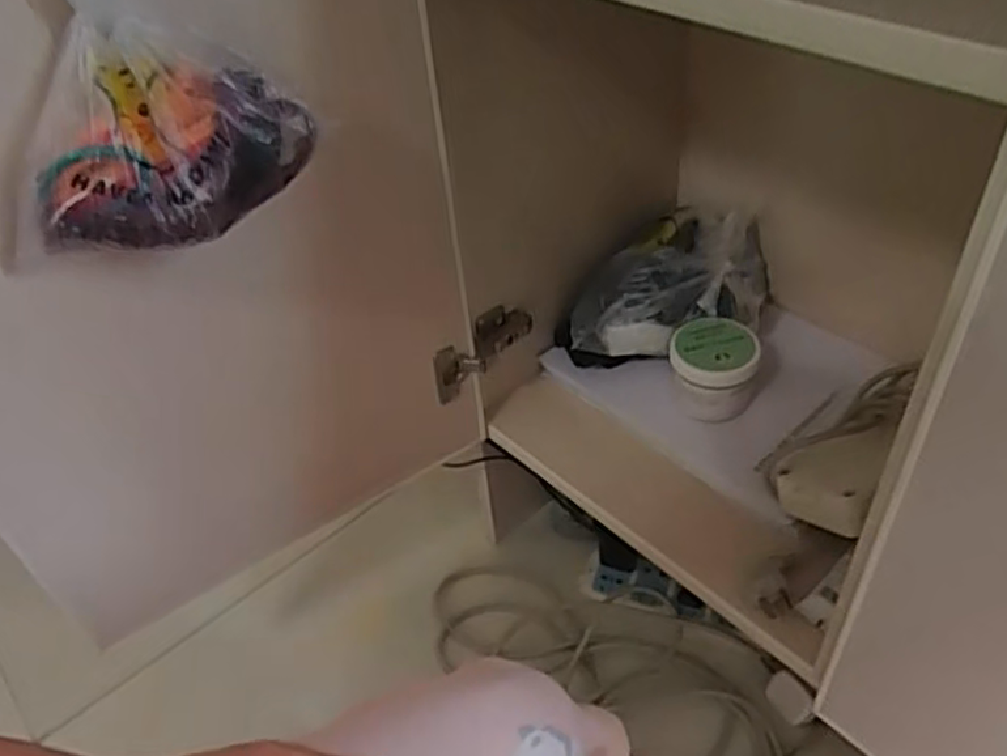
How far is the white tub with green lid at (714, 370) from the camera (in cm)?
77.8
